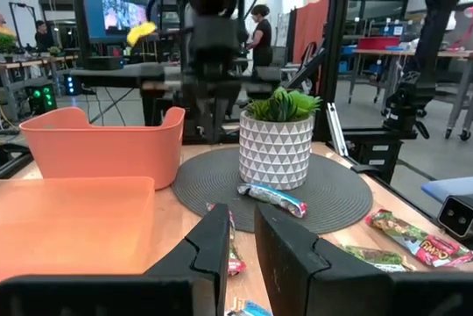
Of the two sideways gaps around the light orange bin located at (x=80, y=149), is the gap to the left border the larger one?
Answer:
no
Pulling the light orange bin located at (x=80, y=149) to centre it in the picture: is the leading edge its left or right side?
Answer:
right
